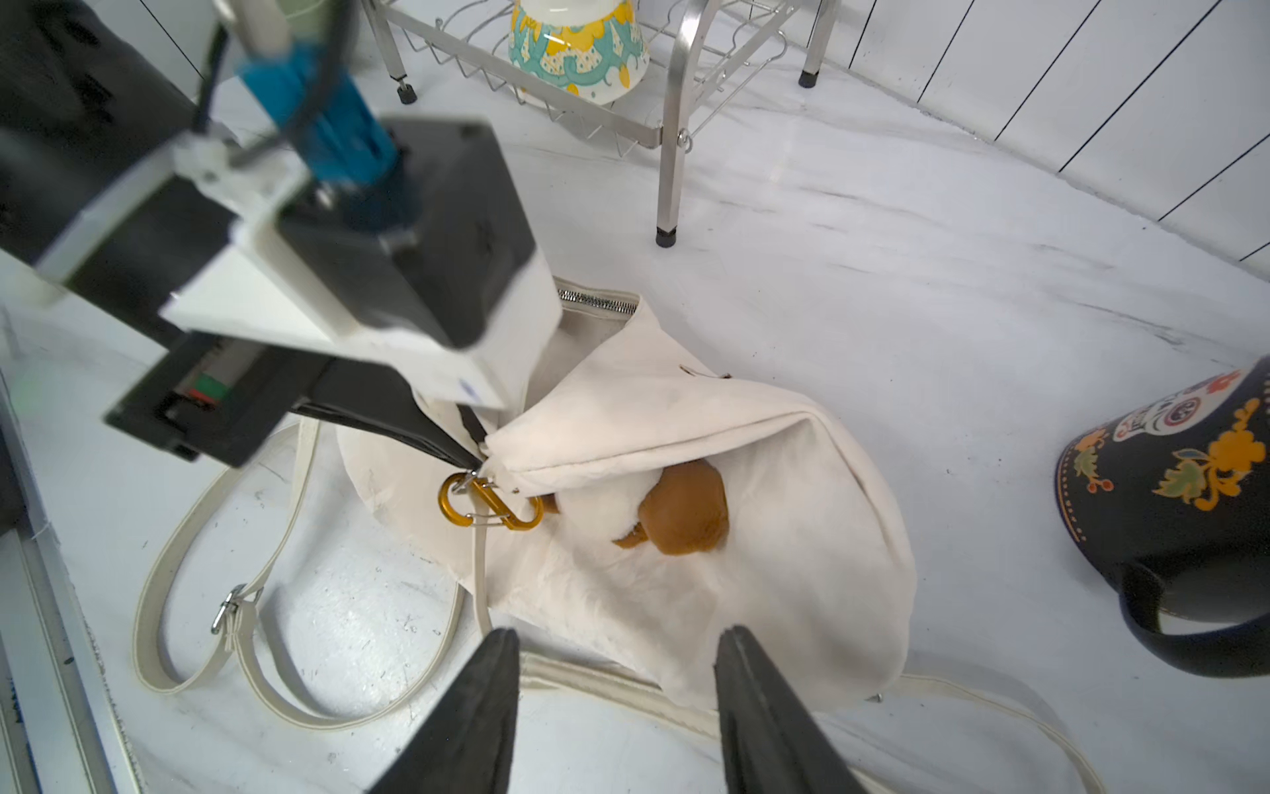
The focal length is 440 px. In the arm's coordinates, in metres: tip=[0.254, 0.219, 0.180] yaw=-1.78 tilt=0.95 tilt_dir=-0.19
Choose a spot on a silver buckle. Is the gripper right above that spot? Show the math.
Silver buckle: pixel (231, 599)
Where the gripper would land: (626, 650)
Error right in the image: about -0.233 m
Error up in the image: about 0.023 m
Image right, in the arm's axes = (cos(yaw), sin(yaw)) = (cos(-1.78), sin(-1.78)) = (-0.208, -0.978)
Image up, in the arm's axes = (-sin(yaw), cos(yaw)) = (0.978, -0.208)
Move = error right * image right + error up * image up = -0.233 * (-0.208, -0.978) + 0.023 * (0.978, -0.208) = (0.071, 0.223) m
Target = tip + move = (0.254, 0.219) + (0.071, 0.223) = (0.325, 0.442) m
Distance to move = sqrt(0.071^2 + 0.223^2) = 0.234 m
Lined up (within 0.02 m)? 0.234 >= 0.02, so no
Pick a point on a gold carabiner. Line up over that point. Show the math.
Gold carabiner: pixel (465, 478)
Where the gripper would land: (626, 650)
Error right in the image: about -0.072 m
Error up in the image: about 0.063 m
Image right, in the arm's axes = (cos(yaw), sin(yaw)) = (cos(-1.78), sin(-1.78)) = (-0.208, -0.978)
Image up, in the arm's axes = (-sin(yaw), cos(yaw)) = (0.978, -0.208)
Move = error right * image right + error up * image up = -0.072 * (-0.208, -0.978) + 0.063 * (0.978, -0.208) = (0.077, 0.057) m
Target = tip + move = (0.254, 0.219) + (0.077, 0.057) = (0.331, 0.276) m
Distance to move = sqrt(0.077^2 + 0.057^2) = 0.096 m
Lined up before moving (within 0.02 m)? 0.096 >= 0.02, so no
